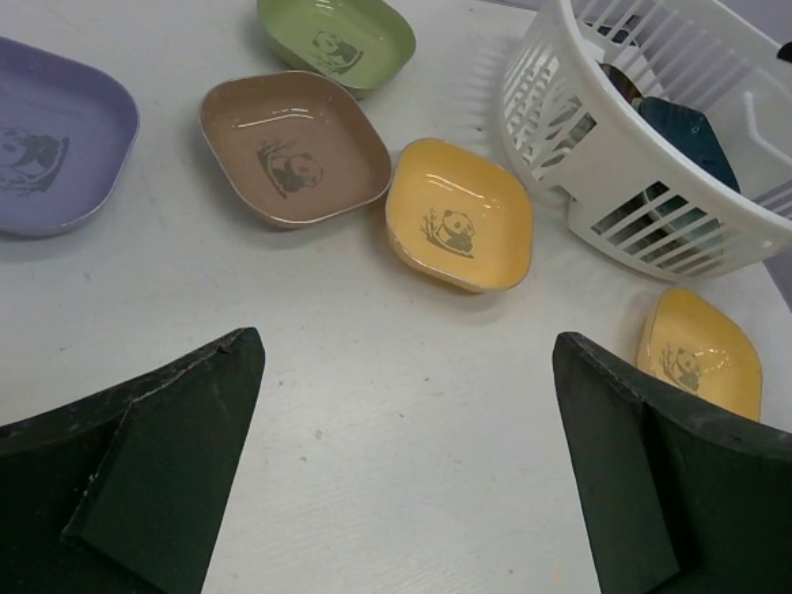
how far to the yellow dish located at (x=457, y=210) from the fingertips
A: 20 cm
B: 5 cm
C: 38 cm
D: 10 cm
C
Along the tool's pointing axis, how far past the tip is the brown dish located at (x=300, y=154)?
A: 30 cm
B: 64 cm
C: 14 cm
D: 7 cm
A
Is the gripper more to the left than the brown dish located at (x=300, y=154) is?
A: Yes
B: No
B
